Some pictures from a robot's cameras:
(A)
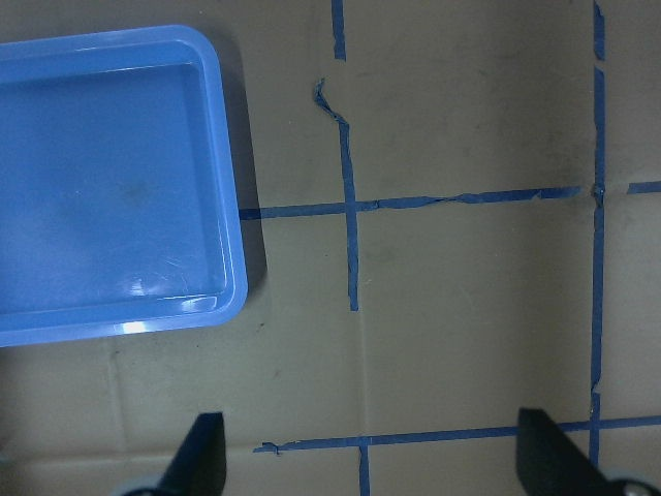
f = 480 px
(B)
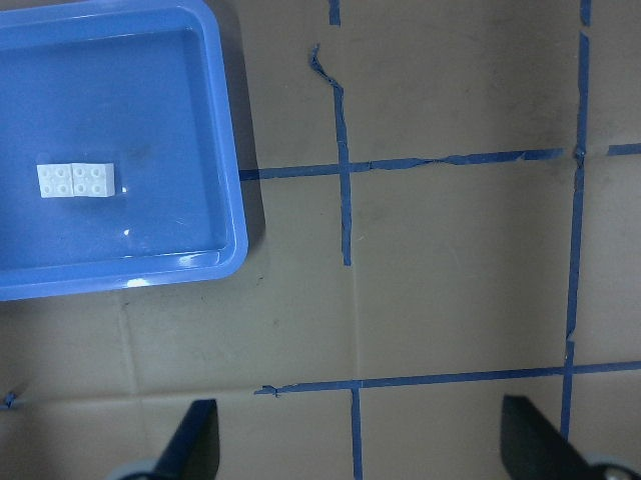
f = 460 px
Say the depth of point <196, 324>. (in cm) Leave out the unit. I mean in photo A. 43.8
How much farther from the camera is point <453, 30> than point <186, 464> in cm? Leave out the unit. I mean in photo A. 31.8
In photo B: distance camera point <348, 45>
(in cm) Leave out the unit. 44.1
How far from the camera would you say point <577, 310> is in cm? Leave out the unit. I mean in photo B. 50.0
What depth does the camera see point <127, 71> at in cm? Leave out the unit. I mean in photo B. 44.4
